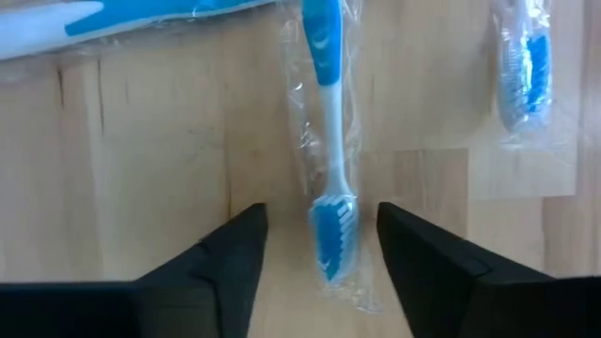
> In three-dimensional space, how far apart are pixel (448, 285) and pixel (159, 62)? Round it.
About 0.10 meters
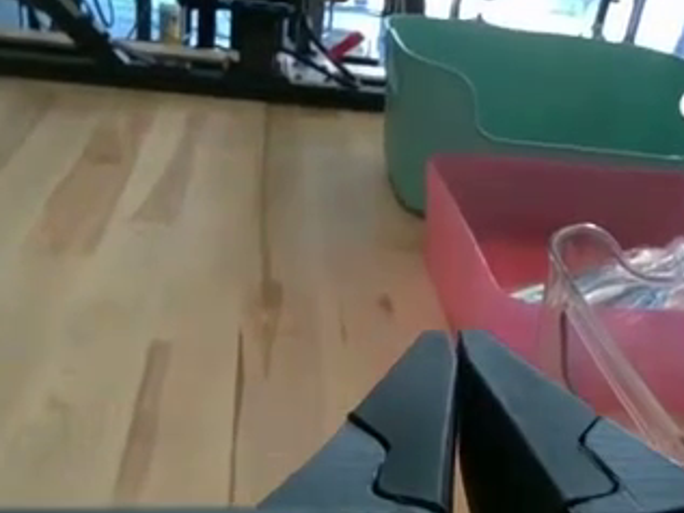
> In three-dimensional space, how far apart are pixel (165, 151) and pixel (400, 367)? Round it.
About 0.52 meters
